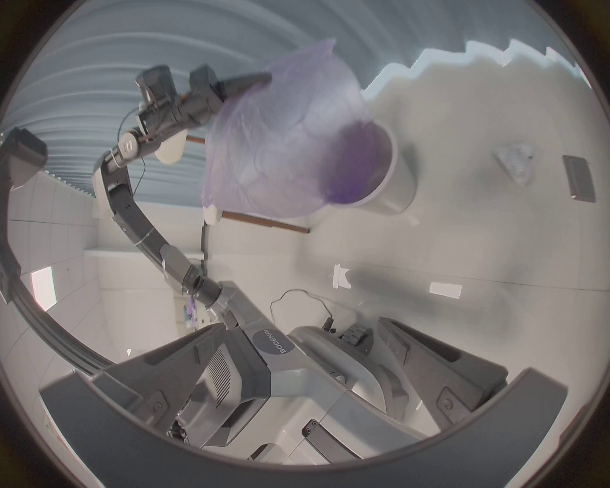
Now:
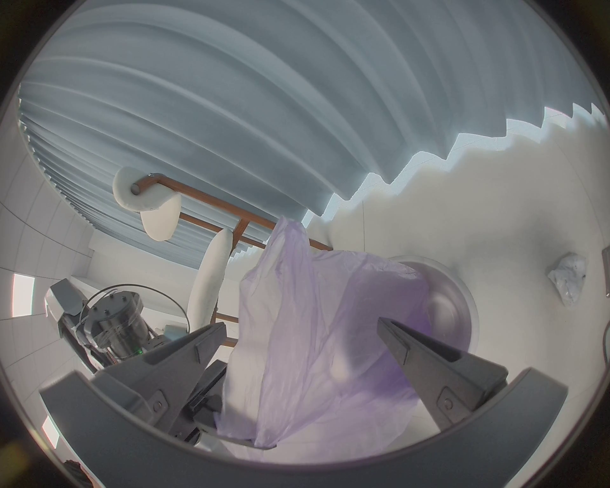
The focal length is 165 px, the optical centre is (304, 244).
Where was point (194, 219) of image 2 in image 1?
[200, 139]
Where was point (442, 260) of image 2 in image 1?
[403, 142]
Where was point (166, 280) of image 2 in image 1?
[173, 224]
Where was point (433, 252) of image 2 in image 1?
[397, 138]
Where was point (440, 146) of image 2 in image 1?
[404, 57]
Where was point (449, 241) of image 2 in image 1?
[409, 128]
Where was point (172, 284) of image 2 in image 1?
[179, 226]
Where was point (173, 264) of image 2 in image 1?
[177, 208]
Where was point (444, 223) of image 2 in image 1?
[407, 116]
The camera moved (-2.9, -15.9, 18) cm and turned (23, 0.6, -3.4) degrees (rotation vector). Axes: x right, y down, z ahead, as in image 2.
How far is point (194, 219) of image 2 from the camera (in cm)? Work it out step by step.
Same point in image 1: (200, 139)
Lens distortion: too large to triangulate
Depth by eye ≈ 66.5 cm
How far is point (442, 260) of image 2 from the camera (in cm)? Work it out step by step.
Same point in image 1: (403, 142)
Lens distortion: too large to triangulate
Depth by eye ≈ 35.8 cm
